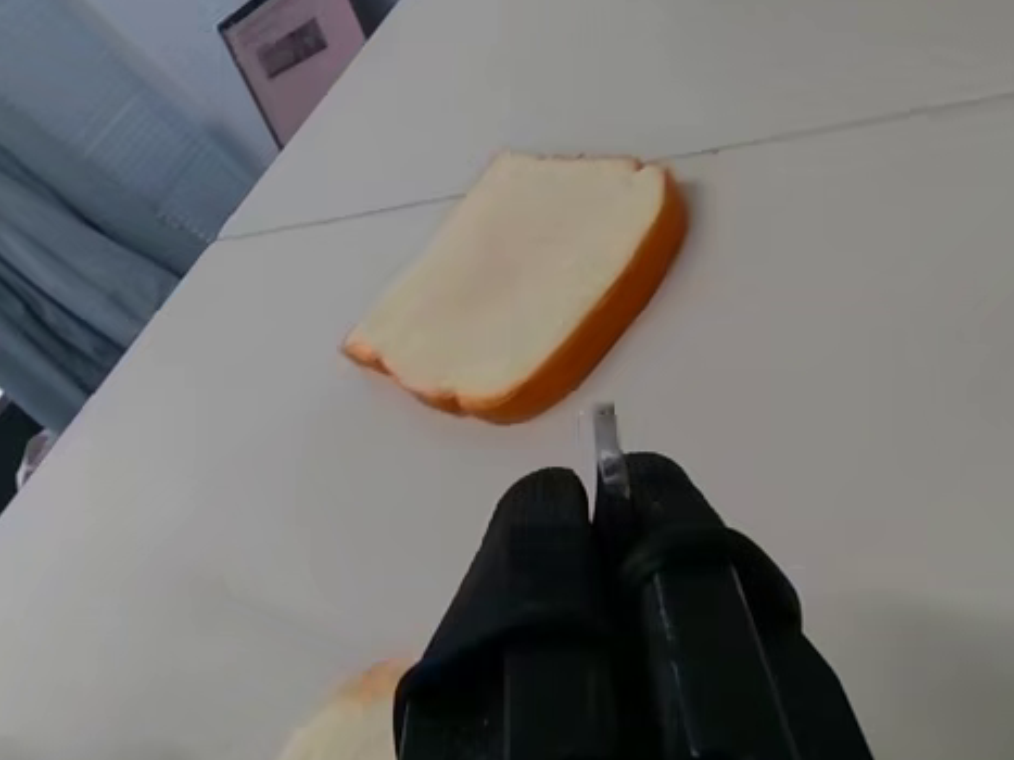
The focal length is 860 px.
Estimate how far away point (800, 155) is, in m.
0.25
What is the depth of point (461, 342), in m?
0.29
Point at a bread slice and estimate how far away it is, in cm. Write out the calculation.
Location: (556, 250)
Edge pixels: (428, 402), (631, 159)
Size in pixels = sqrt((631 - 428)**2 + (402 - 159)**2) = 317 px
Physical size ~ 10.5 cm
Depth = focal length * physical size / size in pixels = 860 * 10.5 / 317 = 28.5 cm
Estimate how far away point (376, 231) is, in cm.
44.3
